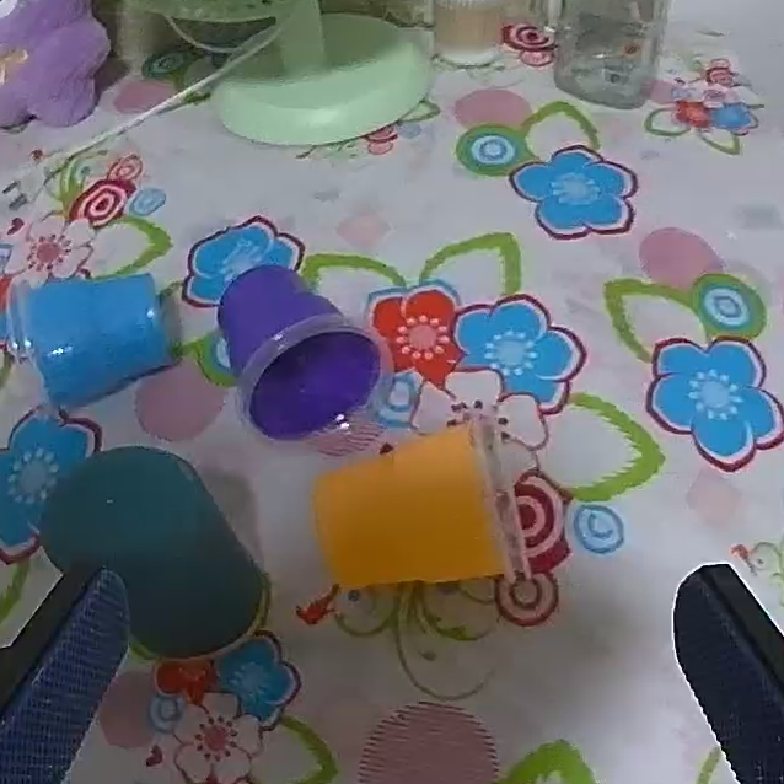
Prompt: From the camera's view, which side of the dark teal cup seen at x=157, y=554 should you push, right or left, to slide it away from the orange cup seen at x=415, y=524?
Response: right

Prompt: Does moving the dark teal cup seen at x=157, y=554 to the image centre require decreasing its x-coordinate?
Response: no

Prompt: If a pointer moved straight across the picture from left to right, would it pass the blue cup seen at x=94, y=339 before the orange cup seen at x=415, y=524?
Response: yes

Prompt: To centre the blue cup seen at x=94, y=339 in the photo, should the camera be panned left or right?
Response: left

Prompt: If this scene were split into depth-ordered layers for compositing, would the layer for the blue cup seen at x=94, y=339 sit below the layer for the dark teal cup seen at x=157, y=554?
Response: yes

